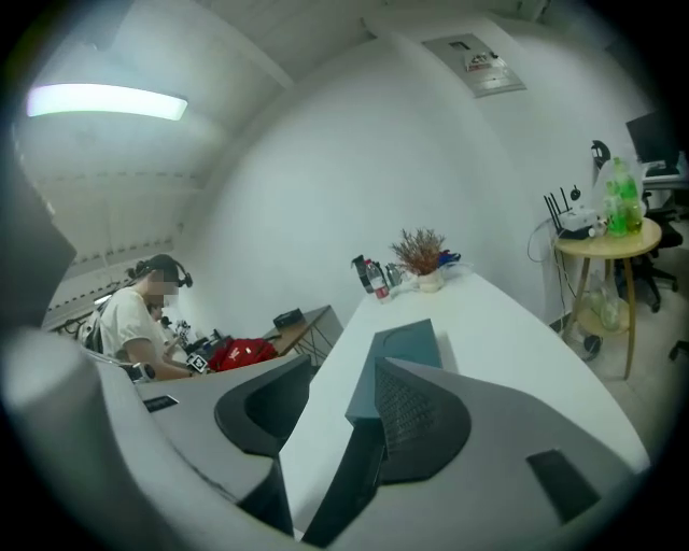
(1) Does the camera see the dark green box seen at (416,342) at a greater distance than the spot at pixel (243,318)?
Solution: No
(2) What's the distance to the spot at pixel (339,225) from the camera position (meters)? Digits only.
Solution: 1.367
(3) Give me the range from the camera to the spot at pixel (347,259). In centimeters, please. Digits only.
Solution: 141.5
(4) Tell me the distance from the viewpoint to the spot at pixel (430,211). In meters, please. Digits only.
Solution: 1.100
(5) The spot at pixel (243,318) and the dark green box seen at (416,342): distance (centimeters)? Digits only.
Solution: 248.4
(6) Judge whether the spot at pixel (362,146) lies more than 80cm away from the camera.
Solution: Yes
